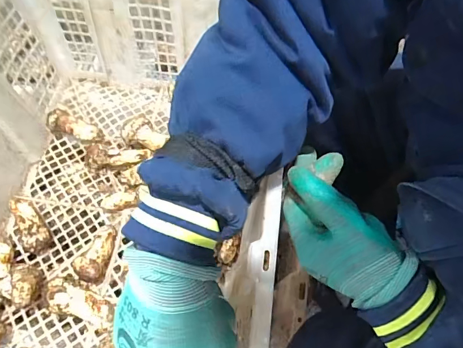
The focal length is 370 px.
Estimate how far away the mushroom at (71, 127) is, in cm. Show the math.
Edge pixels: (46, 118), (103, 135)
True span ≈ 8.3 cm
Span in the image = √((103 − 46)² + (135 − 118)²) = 59 px
Depth = focal length × true span / span in the image = 370 × 8.3 / 59 = 52.1 cm
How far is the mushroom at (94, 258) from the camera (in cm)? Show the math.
Edge pixels: (116, 232), (77, 275)
True span ≈ 6.9 cm
Span in the image = √((116 − 77)² + (275 − 232)²) = 58 px
Depth = focal length × true span / span in the image = 370 × 6.9 / 58 = 44.0 cm
